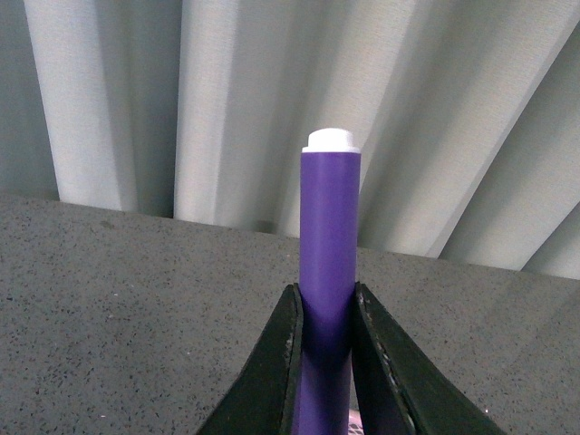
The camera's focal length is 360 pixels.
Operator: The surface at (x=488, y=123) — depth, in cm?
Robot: The surface at (x=488, y=123) sits about 34.9 cm away.
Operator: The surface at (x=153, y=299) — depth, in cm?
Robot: The surface at (x=153, y=299) sits about 29.8 cm away.
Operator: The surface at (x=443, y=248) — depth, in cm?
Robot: The surface at (x=443, y=248) sits about 48.0 cm away.
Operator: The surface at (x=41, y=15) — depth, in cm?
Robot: The surface at (x=41, y=15) sits about 27.8 cm away.
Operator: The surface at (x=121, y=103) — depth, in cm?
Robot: The surface at (x=121, y=103) sits about 32.6 cm away.
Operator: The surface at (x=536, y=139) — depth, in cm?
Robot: The surface at (x=536, y=139) sits about 39.1 cm away.
